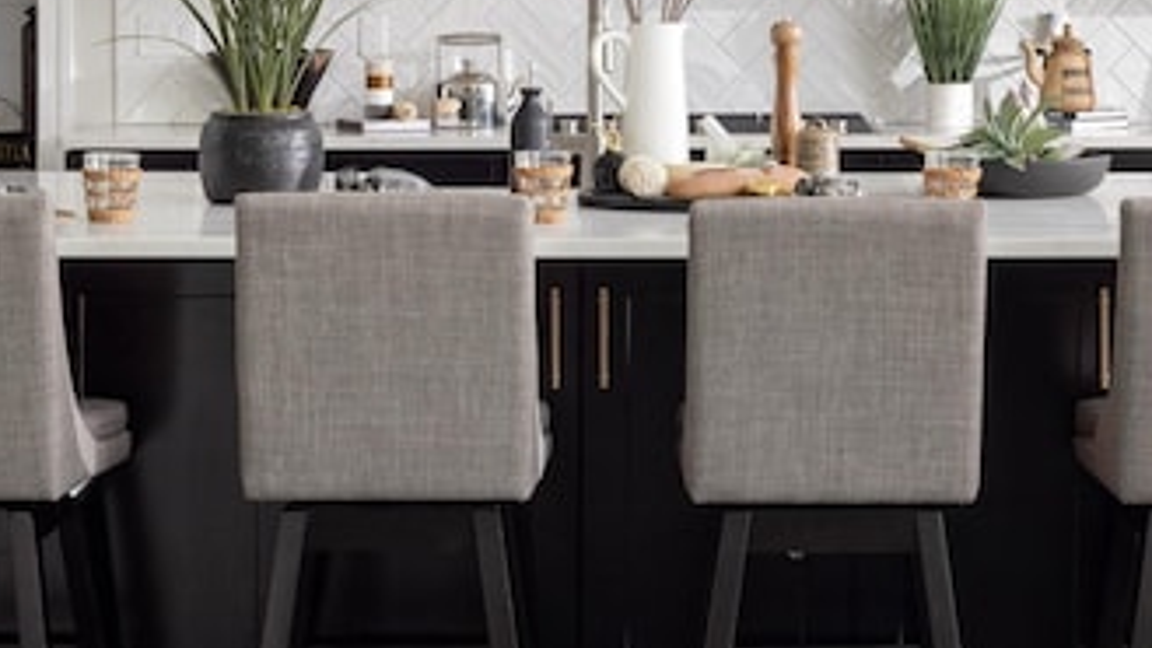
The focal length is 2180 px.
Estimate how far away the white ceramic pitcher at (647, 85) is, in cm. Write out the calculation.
Endpoints: (650, 21), (655, 163)
Physical size ~ 25.3 cm
Size in the image = sqrt((655 - 650)**2 + (163 - 21)**2) = 142 px
Depth = focal length * physical size / size in the image = 2180 * 25.3 / 142 = 388.4 cm
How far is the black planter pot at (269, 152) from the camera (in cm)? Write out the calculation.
Endpoints: (197, 157), (325, 157)
Physical size ~ 22.1 cm
Size in the image = 325 - 197 = 128 px
Depth = focal length * physical size / size in the image = 2180 * 22.1 / 128 = 376.4 cm
